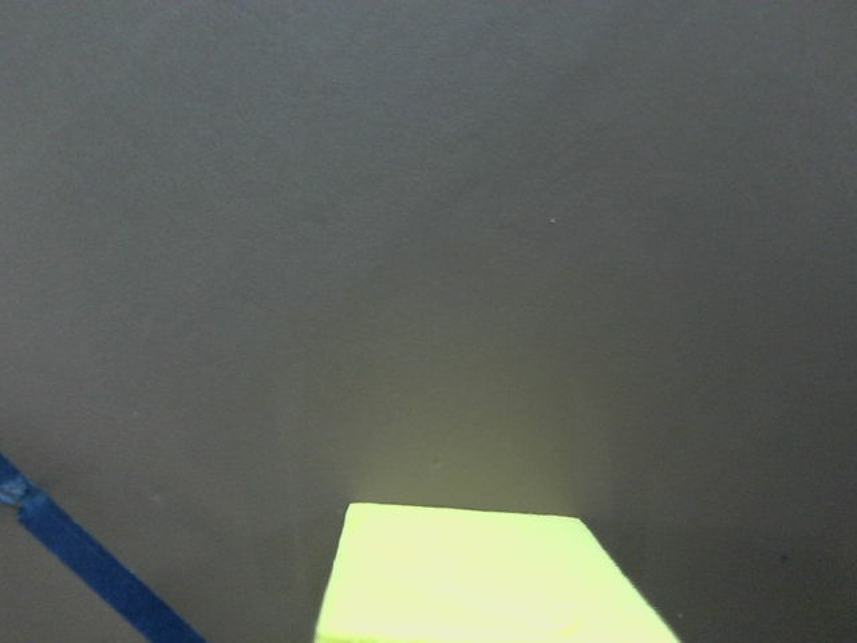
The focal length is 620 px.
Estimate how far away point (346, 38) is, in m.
0.153
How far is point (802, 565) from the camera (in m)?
0.163
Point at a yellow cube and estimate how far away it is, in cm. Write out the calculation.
Location: (423, 575)
Edges: (331, 573), (621, 573)
Span in the image = 621 - 331 = 290 px
True span ≈ 6.1 cm
Depth = focal length × true span / span in the image = 620 × 6.1 / 290 = 13.0 cm
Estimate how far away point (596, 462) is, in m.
0.159
